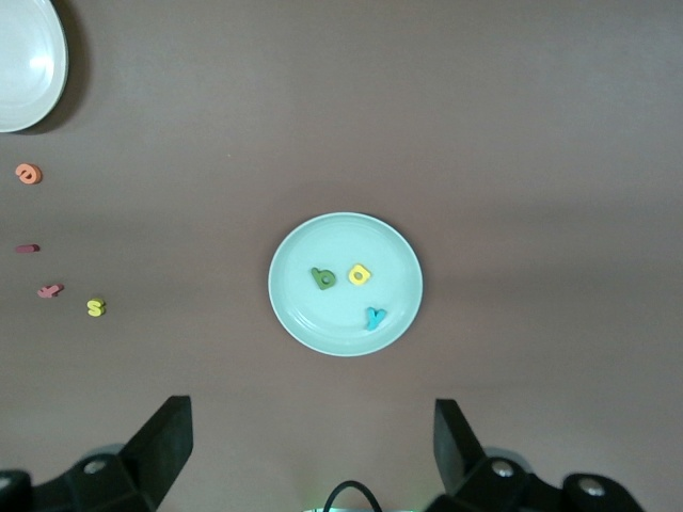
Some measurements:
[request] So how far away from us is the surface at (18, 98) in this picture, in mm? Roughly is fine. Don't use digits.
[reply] Five hundred two millimetres.
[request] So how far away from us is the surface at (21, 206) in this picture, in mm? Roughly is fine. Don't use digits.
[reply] Five hundred fifty-two millimetres.
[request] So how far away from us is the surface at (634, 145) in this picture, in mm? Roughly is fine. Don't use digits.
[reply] Four hundred eighty-seven millimetres.
